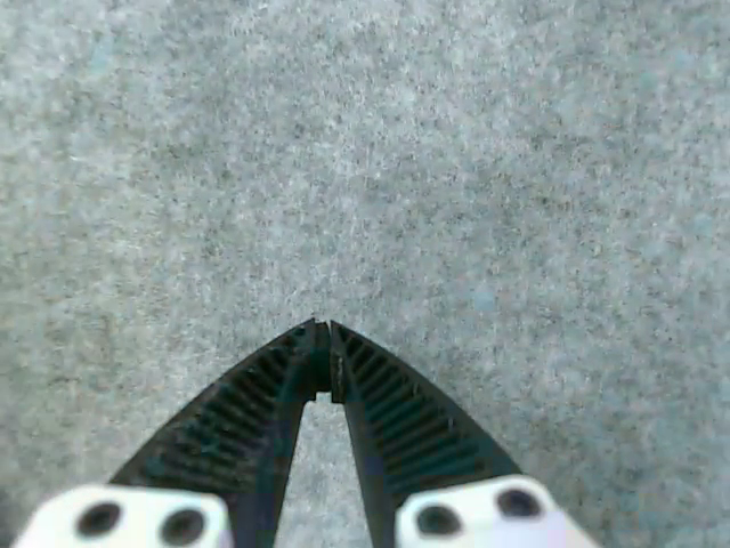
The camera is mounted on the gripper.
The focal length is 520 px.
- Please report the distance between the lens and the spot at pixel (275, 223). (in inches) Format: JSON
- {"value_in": 5.8}
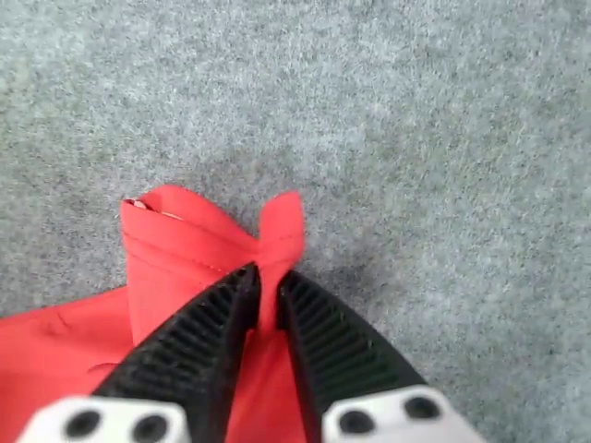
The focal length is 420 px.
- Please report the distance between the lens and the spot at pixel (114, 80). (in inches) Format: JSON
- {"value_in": 6.8}
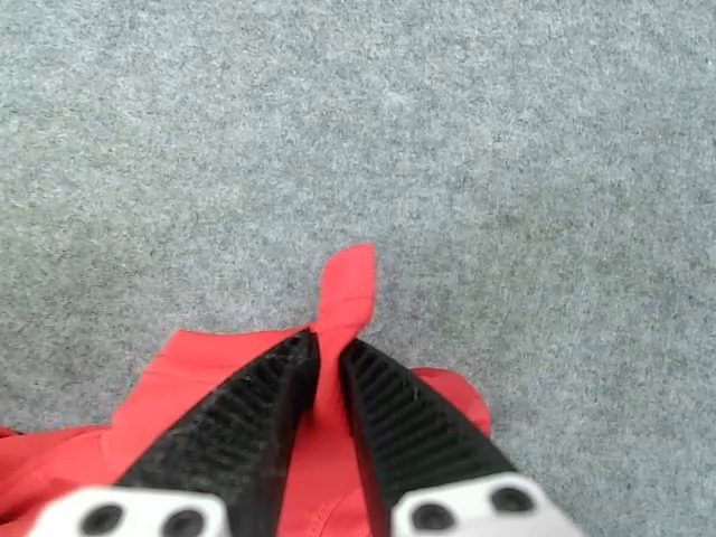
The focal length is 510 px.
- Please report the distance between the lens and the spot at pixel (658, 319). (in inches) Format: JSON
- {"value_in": 10.4}
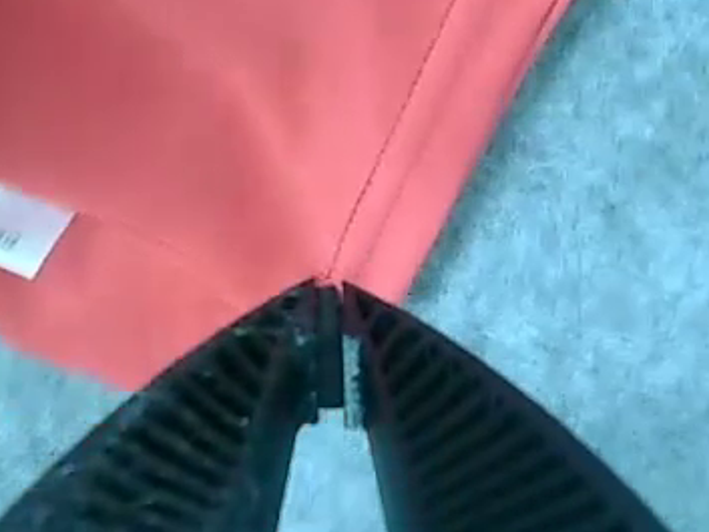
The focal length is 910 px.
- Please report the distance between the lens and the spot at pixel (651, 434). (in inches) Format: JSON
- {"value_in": 9.0}
